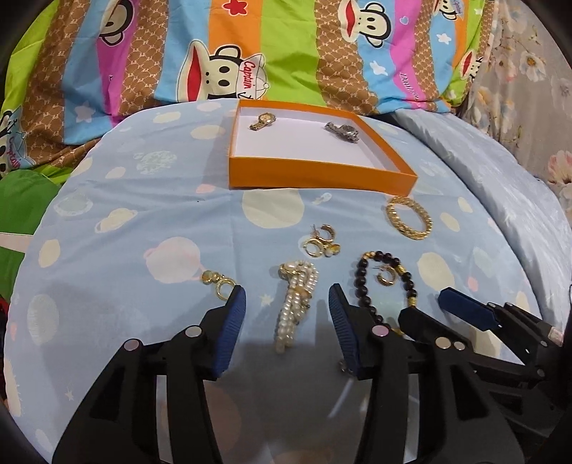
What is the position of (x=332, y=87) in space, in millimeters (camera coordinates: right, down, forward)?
(116, -362, 456)

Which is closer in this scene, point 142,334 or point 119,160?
point 142,334

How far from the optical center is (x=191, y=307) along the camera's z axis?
0.126 metres

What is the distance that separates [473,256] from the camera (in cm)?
19.3

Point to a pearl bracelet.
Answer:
(295,303)

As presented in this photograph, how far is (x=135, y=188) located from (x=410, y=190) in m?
0.308

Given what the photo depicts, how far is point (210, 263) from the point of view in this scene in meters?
0.150

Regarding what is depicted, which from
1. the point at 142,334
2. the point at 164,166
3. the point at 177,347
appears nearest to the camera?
the point at 177,347

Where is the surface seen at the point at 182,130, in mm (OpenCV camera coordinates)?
(-151, -149, 274)

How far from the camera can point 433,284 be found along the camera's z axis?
16.1 centimetres

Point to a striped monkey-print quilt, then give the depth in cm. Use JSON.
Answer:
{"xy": [250, 54], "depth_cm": 39.4}

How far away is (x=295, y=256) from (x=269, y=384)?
93 mm

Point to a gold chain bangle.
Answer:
(409, 218)

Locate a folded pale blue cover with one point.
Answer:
[501,200]

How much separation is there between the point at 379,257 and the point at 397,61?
72.7cm

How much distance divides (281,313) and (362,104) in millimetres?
537

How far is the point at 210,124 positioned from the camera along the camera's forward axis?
294mm

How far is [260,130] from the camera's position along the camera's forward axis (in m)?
0.293

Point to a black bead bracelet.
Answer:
(360,278)

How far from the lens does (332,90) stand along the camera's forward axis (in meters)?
0.462

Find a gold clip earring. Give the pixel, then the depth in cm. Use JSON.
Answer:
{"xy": [218, 284], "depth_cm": 14.0}

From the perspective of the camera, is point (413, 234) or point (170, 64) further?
point (170, 64)

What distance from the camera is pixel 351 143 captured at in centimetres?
31.5
